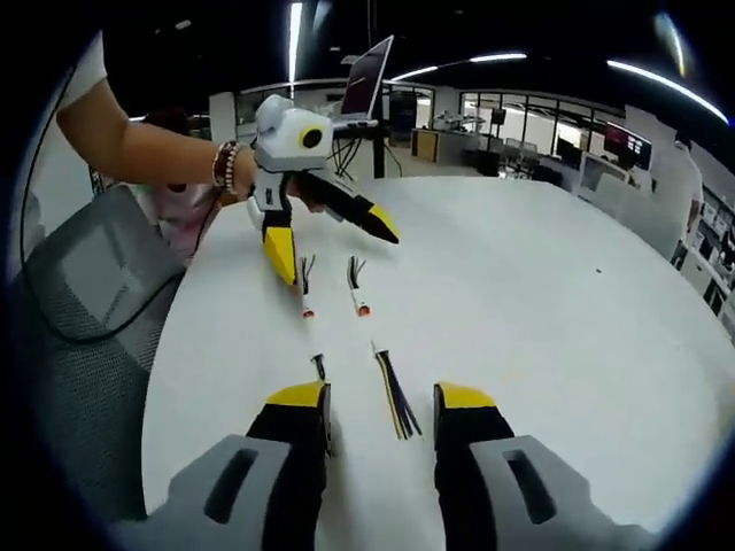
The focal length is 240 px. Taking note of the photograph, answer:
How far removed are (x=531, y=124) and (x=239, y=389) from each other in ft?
20.86

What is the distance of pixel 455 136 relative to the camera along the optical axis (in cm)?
418.0

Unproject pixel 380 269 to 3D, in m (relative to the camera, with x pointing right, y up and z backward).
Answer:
(0.005, 0.012, -0.272)

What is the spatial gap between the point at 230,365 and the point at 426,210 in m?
0.38

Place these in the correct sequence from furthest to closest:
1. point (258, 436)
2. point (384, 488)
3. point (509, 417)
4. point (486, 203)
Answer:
point (486, 203), point (509, 417), point (384, 488), point (258, 436)

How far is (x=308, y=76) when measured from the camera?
419.1cm

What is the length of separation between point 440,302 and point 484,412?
0.15 m

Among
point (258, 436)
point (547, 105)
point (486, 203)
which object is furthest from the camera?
point (547, 105)

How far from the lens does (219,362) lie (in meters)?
0.17

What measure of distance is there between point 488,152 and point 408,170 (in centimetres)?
183.6

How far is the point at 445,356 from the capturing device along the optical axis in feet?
0.58

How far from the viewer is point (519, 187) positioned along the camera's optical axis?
636mm

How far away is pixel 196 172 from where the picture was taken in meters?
0.23

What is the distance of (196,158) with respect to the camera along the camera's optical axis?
0.22 metres

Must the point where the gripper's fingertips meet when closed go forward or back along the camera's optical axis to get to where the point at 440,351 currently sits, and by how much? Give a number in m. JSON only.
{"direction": "forward", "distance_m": 0.054}

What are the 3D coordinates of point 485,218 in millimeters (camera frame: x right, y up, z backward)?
(196, 110, -397)

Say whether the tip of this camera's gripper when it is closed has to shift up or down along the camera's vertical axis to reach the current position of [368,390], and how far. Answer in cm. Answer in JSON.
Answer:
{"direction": "down", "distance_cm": 2.2}

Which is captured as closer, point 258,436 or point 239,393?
point 258,436

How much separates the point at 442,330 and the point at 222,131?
6.71 meters

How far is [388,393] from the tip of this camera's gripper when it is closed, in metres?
0.04

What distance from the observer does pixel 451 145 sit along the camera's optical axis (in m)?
4.25

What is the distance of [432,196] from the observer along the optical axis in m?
0.48

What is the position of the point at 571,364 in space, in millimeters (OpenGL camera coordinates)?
(175, -76, -156)

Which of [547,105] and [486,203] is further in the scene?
[547,105]

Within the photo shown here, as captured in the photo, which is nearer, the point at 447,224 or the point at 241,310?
the point at 241,310

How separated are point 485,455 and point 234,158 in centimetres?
33.0

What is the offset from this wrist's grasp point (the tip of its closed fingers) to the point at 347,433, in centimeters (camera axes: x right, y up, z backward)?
(-3.0, -4.2, -0.3)
